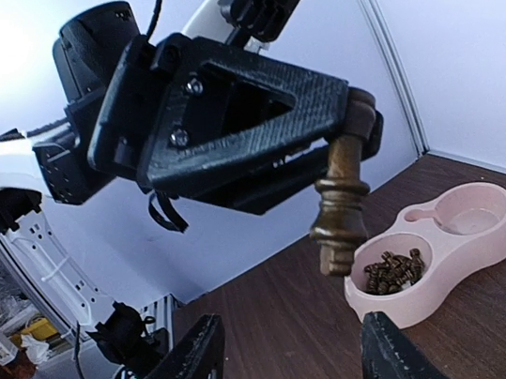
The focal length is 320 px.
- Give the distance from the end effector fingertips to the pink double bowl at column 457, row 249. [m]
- approximately 0.365 m
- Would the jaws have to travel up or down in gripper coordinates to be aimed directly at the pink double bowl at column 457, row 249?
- down
